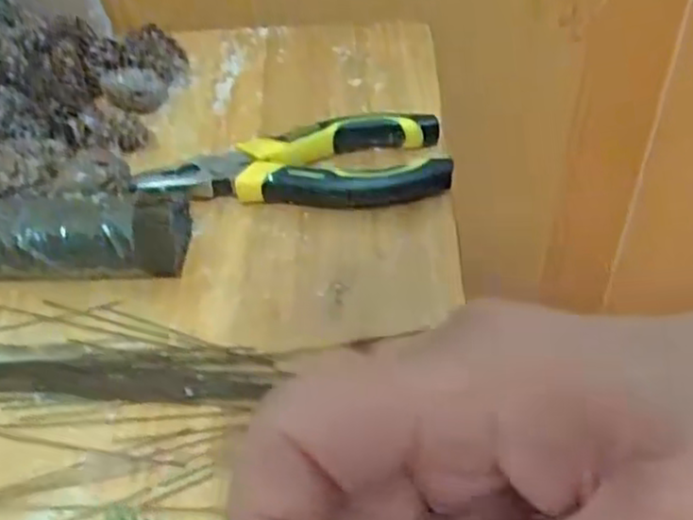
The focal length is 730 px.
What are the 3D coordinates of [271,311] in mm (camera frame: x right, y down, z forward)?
(-30, 20, 289)

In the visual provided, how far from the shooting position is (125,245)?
292mm

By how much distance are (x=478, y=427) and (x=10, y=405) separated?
20.4 cm

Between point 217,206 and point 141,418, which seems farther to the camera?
point 217,206

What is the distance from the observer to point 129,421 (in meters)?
0.26

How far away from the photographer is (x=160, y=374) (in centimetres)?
27.1

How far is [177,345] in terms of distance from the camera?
0.28 m

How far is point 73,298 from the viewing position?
0.987 feet

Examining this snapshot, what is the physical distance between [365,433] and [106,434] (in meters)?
0.16

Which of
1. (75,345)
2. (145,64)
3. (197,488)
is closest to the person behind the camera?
(197,488)

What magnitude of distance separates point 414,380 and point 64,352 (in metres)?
0.20

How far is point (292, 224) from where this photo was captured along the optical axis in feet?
1.07

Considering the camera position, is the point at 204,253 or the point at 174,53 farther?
the point at 174,53

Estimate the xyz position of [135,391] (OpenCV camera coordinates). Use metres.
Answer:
(-0.077, 0.048, 0.267)

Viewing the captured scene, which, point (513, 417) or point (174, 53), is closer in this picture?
point (513, 417)

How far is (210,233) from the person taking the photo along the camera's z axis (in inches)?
12.81

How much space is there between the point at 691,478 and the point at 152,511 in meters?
0.17

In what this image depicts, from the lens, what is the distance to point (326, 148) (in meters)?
0.35

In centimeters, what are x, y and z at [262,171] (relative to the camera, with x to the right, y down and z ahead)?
(-3.8, -4.0, 32.8)

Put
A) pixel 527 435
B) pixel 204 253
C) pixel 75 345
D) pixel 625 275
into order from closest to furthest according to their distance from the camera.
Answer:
pixel 527 435 < pixel 75 345 < pixel 204 253 < pixel 625 275

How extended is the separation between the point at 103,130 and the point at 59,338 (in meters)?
0.12

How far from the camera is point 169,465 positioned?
24.6cm

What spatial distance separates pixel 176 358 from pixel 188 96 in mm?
180
